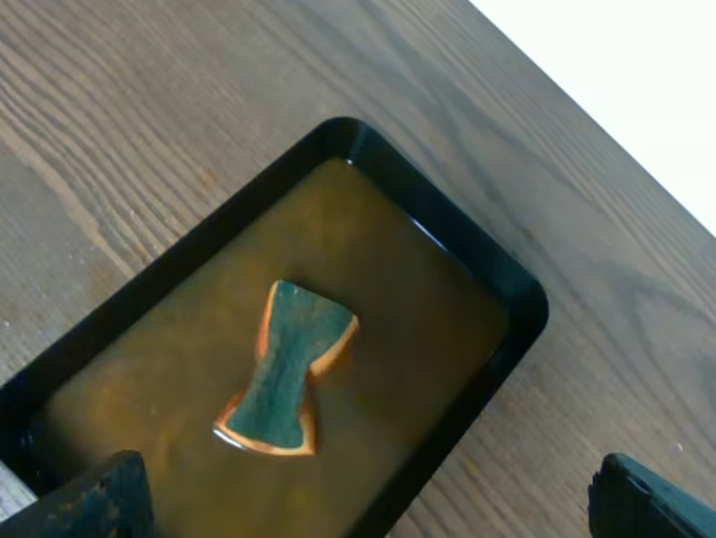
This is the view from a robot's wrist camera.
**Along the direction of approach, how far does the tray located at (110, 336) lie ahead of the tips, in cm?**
19.9

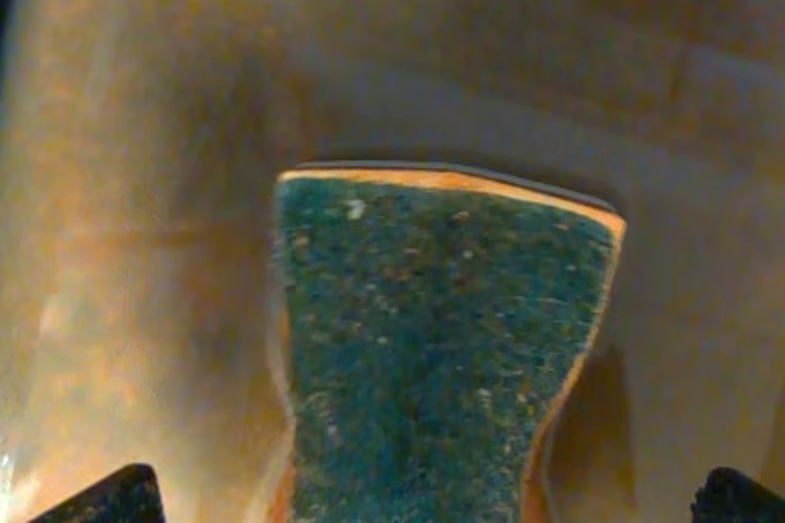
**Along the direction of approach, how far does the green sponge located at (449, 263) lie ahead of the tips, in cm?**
1.8

